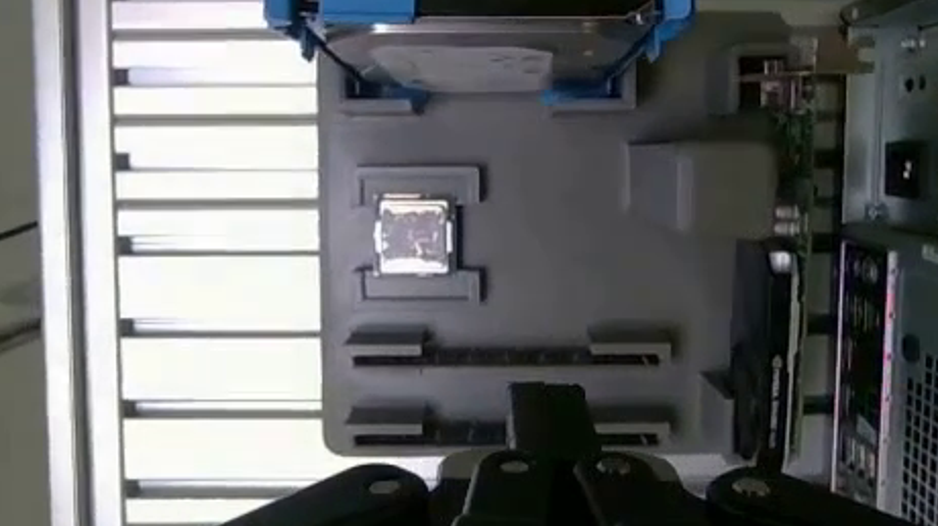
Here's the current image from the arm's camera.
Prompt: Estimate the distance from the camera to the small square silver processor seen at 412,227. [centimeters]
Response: Around 35.8 cm.

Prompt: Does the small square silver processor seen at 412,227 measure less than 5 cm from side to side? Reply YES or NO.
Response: YES.

